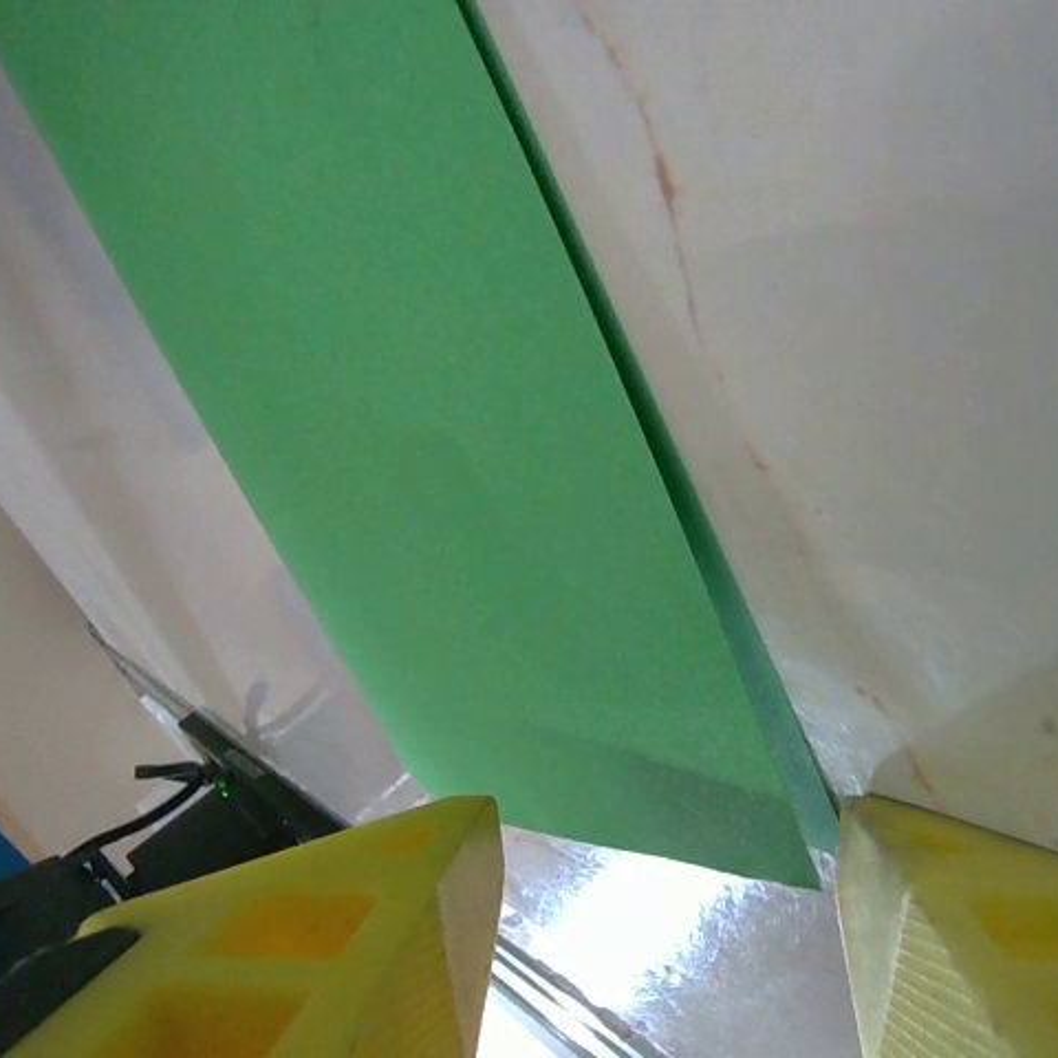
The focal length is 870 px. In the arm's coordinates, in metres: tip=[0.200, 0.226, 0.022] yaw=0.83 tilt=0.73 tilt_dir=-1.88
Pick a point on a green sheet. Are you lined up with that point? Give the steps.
Green sheet: at (303, 177)
Spot straight below the gripper: (736, 764)
Gap right in the image ≈ -0.060 m
Gap up in the image ≈ 0.054 m
Image right, in the arm's axes = (cos(yaw), sin(yaw)) = (cos(0.83), sin(0.83)) = (0.675, 0.738)
Image up, in the arm's axes = (-sin(yaw), cos(yaw)) = (-0.738, 0.675)
Move = gap right × image right + gap up × image up = -0.060 × (0.675, 0.738) + 0.054 × (-0.738, 0.675) = (-0.080, -0.008) m
Target = tip + move = (0.200, 0.226) + (-0.080, -0.008) = (0.120, 0.218) m
Length of the move = √((-0.080)² + (-0.008)²) = 0.080 m
Lined up (within 0.02 m)? 0.080 ≥ 0.02, so no
